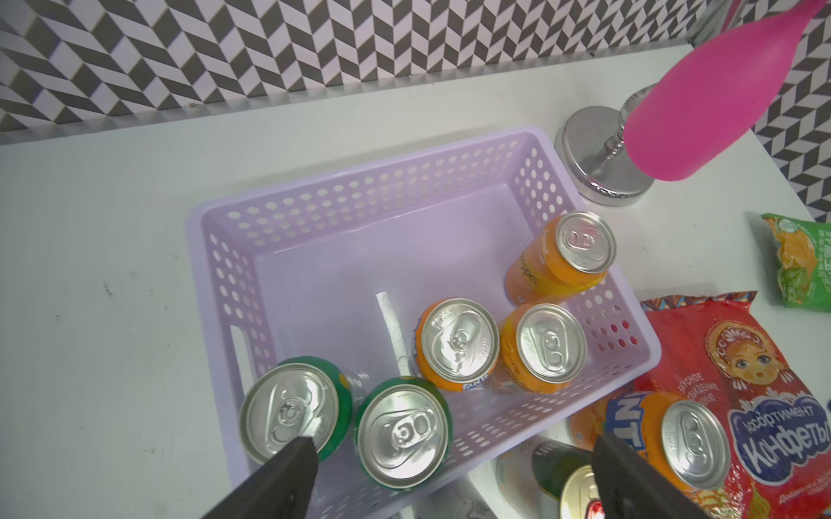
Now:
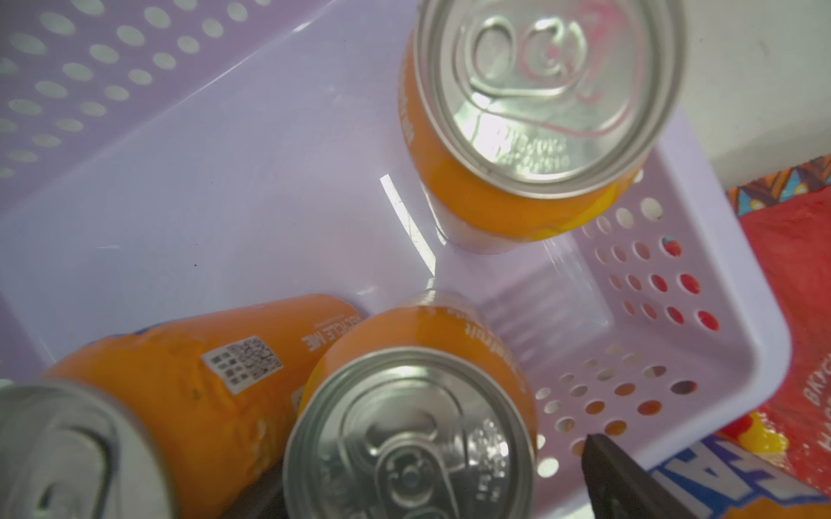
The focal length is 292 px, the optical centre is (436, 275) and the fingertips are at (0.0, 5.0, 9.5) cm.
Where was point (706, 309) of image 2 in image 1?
[632, 335]
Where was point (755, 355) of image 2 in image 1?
[650, 351]
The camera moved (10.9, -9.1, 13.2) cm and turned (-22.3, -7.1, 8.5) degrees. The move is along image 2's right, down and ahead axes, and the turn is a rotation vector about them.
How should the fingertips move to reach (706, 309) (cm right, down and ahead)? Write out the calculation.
In image 1: (632, 335)
Lens distortion: small
With the camera's turn undone = (632, 335) rotated by (22.3, 7.1, -8.5) degrees = (692, 184)
Shift in y = 184 - 309 = -125 px
Pixels from centre = 184 - 275 = -91 px
Depth = (focal length * move down - pixels from centre * move ahead) / shift = (292 * (-9.1) - (-91) * 13.2) / (-125) = (-2657.2 - (-1201.2)) / (-125) = -1456 / (-125) = 11.6 cm
Right of the camera: about 10.7 cm
Down from the camera: about 1.2 cm
From the fingertips = (right, down, depth) - fingertips = (10.7, 1.2, 11.6) - (0.0, 5.0, 9.5) = (10.7, -3.8, 2.1) cm
If I closed now, would that point be between the fingertips? no
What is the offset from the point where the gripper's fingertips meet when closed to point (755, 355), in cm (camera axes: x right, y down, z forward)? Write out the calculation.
In image 1: (650, 351)
Lens distortion: small
With the camera's turn undone = (650, 351) rotated by (22.3, 7.1, -8.5) degrees = (712, 199)
Shift in y = 199 - 355 = -156 px
Pixels from centre = 199 - 275 = -76 px
Depth = (focal length * move down - pixels from centre * move ahead) / shift = (292 * (-9.1) - (-76) * 13.2) / (-156) = (-2657.2 - (-1003.2)) / (-156) = -1654 / (-156) = 10.6 cm
Right of the camera: about 11.6 cm
Down from the camera: about 2.7 cm
From the fingertips = (right, down, depth) - fingertips = (11.6, 2.7, 10.6) - (0.0, 5.0, 9.5) = (11.6, -2.3, 1.1) cm
If I closed now, would that point be between the fingertips? no
